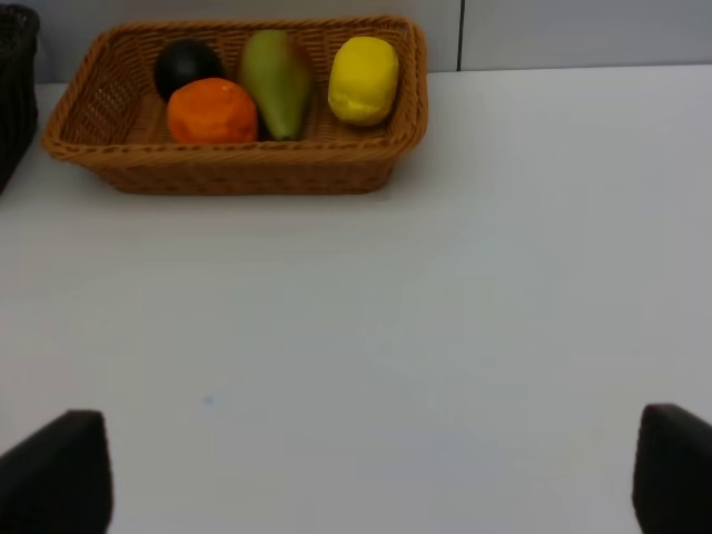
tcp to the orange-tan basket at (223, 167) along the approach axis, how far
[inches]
15.9 in
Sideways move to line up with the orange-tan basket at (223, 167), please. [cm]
left: 10.3 cm
